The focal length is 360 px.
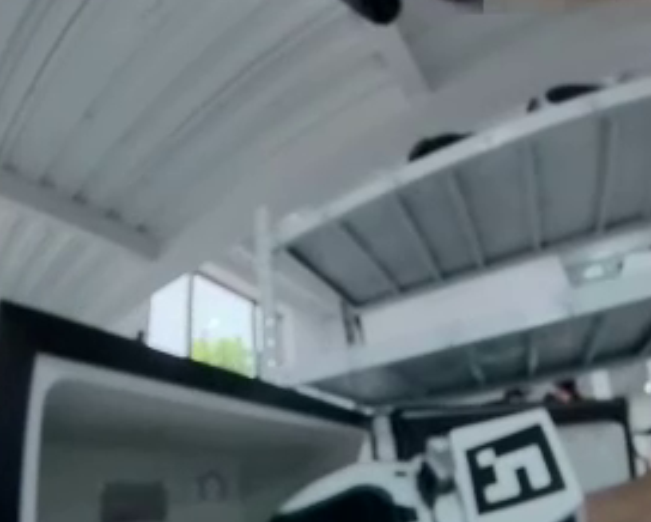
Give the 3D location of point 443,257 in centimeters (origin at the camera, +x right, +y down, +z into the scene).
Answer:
(41.3, -2.2, 131.9)

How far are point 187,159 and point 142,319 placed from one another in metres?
2.89

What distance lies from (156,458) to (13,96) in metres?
2.06

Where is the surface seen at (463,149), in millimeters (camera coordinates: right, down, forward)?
(329, -273, 911)

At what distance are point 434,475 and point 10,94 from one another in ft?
7.40

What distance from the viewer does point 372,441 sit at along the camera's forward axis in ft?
1.31

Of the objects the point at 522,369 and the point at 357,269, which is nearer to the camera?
the point at 522,369

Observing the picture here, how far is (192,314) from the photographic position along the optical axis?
477.2 centimetres

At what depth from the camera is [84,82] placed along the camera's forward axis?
1.55 m

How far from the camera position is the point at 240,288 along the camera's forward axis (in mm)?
5357

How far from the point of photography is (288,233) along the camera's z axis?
3.581ft

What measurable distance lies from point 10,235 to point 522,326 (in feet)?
10.17

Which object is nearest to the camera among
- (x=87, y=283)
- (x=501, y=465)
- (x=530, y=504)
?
(x=530, y=504)

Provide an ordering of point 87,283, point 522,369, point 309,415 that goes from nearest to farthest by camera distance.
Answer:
point 309,415, point 522,369, point 87,283

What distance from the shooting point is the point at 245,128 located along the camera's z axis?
201.2cm

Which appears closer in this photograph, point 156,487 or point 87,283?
point 156,487

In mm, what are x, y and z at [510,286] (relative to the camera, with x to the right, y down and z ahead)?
(1740, 161, 3426)

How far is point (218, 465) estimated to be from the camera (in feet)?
1.39

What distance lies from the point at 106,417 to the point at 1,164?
7.899ft

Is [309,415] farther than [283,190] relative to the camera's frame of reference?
No

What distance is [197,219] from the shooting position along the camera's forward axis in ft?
7.91

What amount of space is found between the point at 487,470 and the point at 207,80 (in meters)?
1.97

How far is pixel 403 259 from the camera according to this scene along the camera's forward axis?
4.252ft
